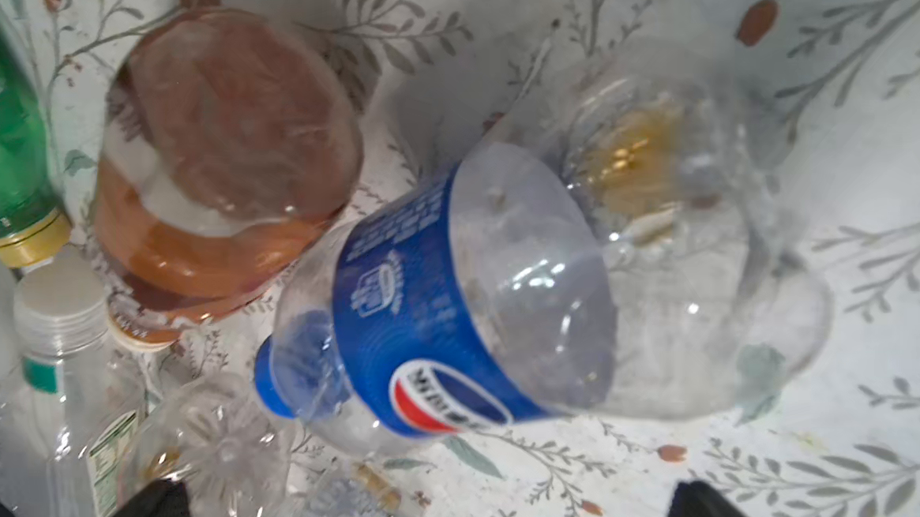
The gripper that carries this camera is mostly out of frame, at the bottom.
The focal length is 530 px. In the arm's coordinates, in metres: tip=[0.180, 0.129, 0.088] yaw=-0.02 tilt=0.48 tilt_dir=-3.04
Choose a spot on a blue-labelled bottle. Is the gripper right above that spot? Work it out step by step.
Blue-labelled bottle: at (479, 320)
Going straight down, the gripper lands at: (468, 423)
Offset right in the image ≈ 0.001 m
Offset up in the image ≈ 0.028 m
Image right, in the arm's axes = (cos(yaw), sin(yaw)) = (cos(-0.02), sin(-0.02)) = (1.000, -0.020)
Image up, in the arm's axes = (-sin(yaw), cos(yaw)) = (0.020, 1.000)
Move = offset right * image right + offset up * image up = 0.001 * (1.000, -0.020) + 0.028 * (0.020, 1.000) = (0.002, 0.028) m
Goal = tip + move = (0.180, 0.129) + (0.002, 0.028) = (0.182, 0.157) m
Distance to move = sqrt(0.002^2 + 0.028^2) = 0.028 m
Lined up (within 0.02 m)? 0.028 >= 0.02, so no
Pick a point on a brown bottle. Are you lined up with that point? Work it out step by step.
Brown bottle: at (225, 156)
Going straight down, the gripper lands at: (468, 423)
Offset right in the image ≈ -0.059 m
Offset up in the image ≈ 0.044 m
Image right, in the arm's axes = (cos(yaw), sin(yaw)) = (cos(-0.02), sin(-0.02)) = (1.000, -0.020)
Image up, in the arm's axes = (-sin(yaw), cos(yaw)) = (0.020, 1.000)
Move = offset right * image right + offset up * image up = -0.059 * (1.000, -0.020) + 0.044 * (0.020, 1.000) = (-0.058, 0.045) m
Goal = tip + move = (0.180, 0.129) + (-0.058, 0.045) = (0.122, 0.174) m
Distance to move = sqrt((-0.058)^2 + 0.045^2) = 0.073 m
Lined up (within 0.02 m)? 0.073 >= 0.02, so no
